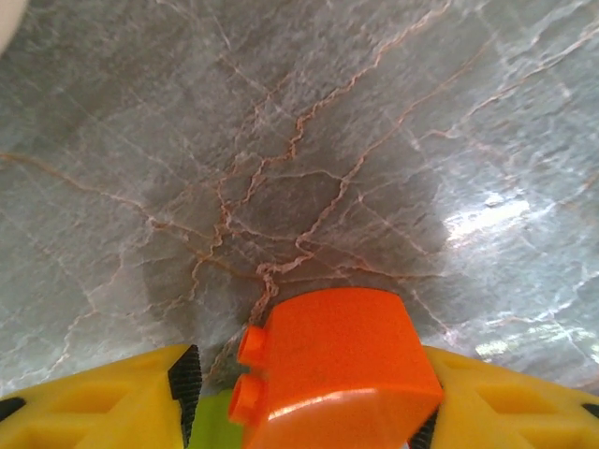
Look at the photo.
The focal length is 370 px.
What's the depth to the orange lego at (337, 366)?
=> Roughly 7.0 cm from the viewpoint.
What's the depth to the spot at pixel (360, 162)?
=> Roughly 8.0 cm from the viewpoint.
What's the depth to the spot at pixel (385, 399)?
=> Roughly 6.6 cm from the viewpoint.
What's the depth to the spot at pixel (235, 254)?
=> Roughly 8.9 cm from the viewpoint.
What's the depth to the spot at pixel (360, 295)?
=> Roughly 9.0 cm from the viewpoint.
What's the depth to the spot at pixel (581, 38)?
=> Roughly 7.1 cm from the viewpoint.
